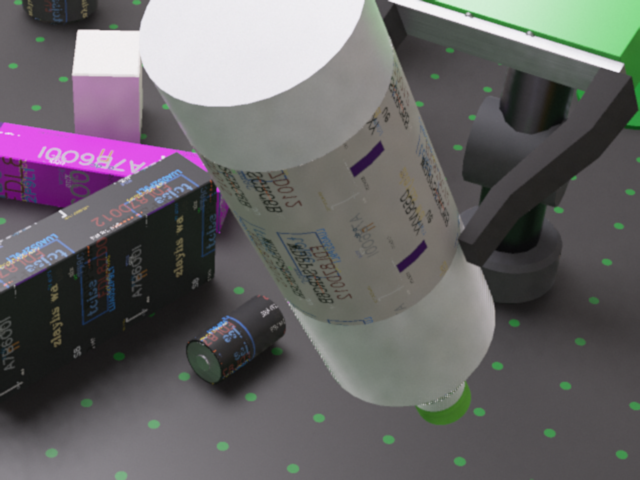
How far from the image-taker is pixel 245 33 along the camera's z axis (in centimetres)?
53.9

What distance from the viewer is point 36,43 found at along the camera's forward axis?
125.7 cm

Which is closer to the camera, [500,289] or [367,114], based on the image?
[367,114]

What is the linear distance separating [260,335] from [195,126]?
0.426 metres

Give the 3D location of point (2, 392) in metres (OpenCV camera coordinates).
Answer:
(-0.198, 0.095, 0.924)

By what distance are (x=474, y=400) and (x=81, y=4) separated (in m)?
0.536

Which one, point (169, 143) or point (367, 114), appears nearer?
point (367, 114)

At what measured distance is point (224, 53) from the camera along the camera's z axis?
1.759 ft

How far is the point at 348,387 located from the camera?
708 millimetres

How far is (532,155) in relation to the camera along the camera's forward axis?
65.2 cm

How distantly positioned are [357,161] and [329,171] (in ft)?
0.039

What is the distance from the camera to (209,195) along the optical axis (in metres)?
0.983

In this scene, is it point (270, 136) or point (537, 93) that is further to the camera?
point (537, 93)

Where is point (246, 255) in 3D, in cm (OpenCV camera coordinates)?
(-5.2, 1.1, 105.7)

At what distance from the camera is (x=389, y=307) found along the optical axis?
63.3 cm

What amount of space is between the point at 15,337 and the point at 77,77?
26.3 centimetres

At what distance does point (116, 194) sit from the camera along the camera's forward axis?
3.144ft

